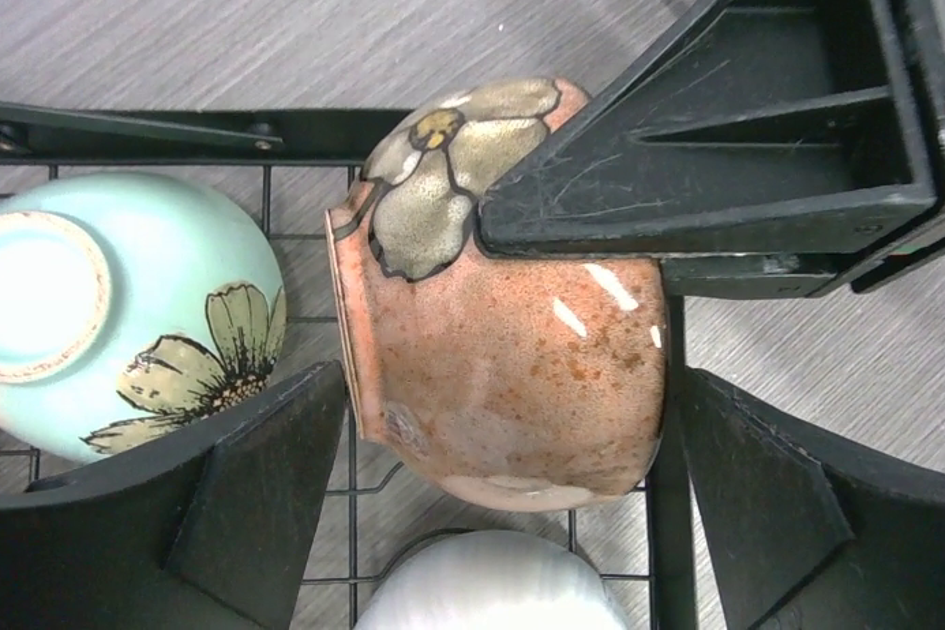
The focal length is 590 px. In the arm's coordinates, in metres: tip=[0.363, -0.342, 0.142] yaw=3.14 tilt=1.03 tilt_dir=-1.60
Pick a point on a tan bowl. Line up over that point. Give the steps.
Tan bowl: pixel (514, 371)
Spot straight below the gripper: (507, 376)
Gap right in the image ≈ 0.001 m
Gap up in the image ≈ 0.000 m
Image right, in the arm's axes = (cos(yaw), sin(yaw)) = (cos(3.14), sin(3.14)) = (-1.000, 0.002)
Image up, in the arm's axes = (-sin(yaw), cos(yaw)) = (-0.002, -1.000)
Move = gap right × image right + gap up × image up = 0.001 × (-1.000, 0.002) + 0.000 × (-0.002, -1.000) = (-0.001, 0.000) m
Goal = tip + move = (0.363, -0.342) + (-0.001, 0.000) = (0.362, -0.342) m
Distance to move = √((-0.001)² + 0.000²) = 0.001 m
Lined up to begin with (within 0.02 m)? 0.001 < 0.02, so yes
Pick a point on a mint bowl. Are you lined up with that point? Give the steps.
Mint bowl: pixel (120, 317)
Spot straight below the gripper: (507, 376)
Gap right in the image ≈ -0.121 m
Gap up in the image ≈ 0.020 m
Image right, in the arm's axes = (cos(yaw), sin(yaw)) = (cos(3.14), sin(3.14)) = (-1.000, 0.002)
Image up, in the arm's axes = (-sin(yaw), cos(yaw)) = (-0.002, -1.000)
Move = gap right × image right + gap up × image up = -0.121 × (-1.000, 0.002) + 0.020 × (-0.002, -1.000) = (0.121, -0.020) m
Goal = tip + move = (0.363, -0.342) + (0.121, -0.020) = (0.484, -0.362) m
Distance to move = √(0.121² + (-0.020)²) = 0.123 m
Lined up (within 0.02 m)? 0.123 ≥ 0.02, so no
